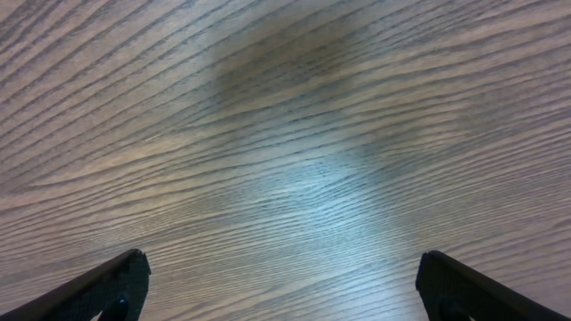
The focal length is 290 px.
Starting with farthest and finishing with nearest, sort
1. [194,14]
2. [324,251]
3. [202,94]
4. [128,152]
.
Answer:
[324,251] → [128,152] → [202,94] → [194,14]

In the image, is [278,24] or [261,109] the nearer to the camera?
[278,24]

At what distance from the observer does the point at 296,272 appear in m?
0.252

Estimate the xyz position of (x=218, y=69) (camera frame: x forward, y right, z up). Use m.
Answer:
(0.173, -0.039, 0.054)

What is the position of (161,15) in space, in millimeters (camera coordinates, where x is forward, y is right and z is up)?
(161, -68, 80)

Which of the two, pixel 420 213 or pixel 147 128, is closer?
pixel 147 128

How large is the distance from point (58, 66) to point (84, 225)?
5.05 inches

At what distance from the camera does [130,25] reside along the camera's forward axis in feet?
0.537

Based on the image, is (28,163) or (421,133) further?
(28,163)

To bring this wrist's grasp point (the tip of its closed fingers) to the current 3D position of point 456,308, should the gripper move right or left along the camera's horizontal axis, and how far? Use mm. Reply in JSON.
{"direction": "right", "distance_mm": 47}

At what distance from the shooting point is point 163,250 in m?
0.245

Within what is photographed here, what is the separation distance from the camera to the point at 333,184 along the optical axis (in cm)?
20.8

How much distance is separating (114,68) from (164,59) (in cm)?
3.3

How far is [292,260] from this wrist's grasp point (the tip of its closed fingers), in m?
0.159

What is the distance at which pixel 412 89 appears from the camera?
175 millimetres

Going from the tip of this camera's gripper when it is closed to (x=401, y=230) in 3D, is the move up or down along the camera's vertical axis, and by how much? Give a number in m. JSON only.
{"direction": "down", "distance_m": 0.021}

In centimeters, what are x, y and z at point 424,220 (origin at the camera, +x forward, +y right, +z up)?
(22.0, 10.8, -4.7)

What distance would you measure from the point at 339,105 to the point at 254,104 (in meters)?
0.053

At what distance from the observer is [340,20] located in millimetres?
159

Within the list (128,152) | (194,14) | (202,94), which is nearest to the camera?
(194,14)

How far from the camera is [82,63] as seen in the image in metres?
0.174

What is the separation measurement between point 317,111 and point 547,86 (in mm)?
137

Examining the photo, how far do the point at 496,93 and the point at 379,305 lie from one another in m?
0.205

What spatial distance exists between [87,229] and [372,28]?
260mm

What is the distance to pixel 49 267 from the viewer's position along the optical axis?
26.1 centimetres

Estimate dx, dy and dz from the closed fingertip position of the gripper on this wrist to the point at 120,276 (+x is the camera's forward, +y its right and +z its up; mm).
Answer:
(-15, -45, 2)

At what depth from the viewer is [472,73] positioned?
16.9 cm
